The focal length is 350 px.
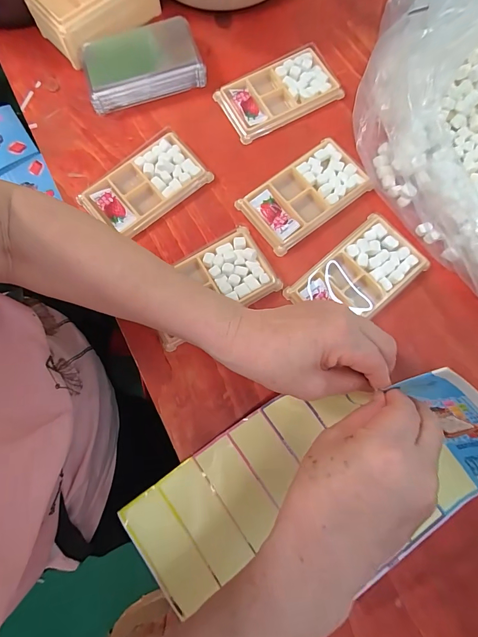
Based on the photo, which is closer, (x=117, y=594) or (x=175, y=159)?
(x=175, y=159)

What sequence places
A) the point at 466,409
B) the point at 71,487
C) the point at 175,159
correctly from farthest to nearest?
the point at 175,159, the point at 71,487, the point at 466,409

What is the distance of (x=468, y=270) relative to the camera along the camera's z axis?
0.374m

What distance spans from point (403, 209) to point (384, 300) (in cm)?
11.3

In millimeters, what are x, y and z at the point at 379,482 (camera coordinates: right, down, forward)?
(76, 89, 203)

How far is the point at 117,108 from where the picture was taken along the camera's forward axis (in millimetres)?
400

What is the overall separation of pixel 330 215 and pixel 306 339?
19.8cm

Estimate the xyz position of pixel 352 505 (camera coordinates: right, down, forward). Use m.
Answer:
(0.062, 0.103, 0.205)

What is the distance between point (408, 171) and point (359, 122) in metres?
0.075

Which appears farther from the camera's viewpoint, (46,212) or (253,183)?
(253,183)

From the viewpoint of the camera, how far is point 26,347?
287 mm

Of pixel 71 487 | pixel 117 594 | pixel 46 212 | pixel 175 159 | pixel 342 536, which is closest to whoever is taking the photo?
pixel 342 536

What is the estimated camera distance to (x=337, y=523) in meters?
0.206

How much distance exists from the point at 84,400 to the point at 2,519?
144 millimetres

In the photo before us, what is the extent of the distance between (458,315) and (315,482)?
26.2cm

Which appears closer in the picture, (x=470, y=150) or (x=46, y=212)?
(x=46, y=212)

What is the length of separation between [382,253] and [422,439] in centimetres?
21.2

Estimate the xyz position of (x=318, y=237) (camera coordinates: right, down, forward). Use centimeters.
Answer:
(8.5, -9.1, 38.7)

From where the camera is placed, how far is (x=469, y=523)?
343mm

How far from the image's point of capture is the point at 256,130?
0.401 meters

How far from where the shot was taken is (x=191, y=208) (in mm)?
387

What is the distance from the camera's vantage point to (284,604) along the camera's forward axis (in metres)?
0.206

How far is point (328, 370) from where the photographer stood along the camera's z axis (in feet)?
0.869
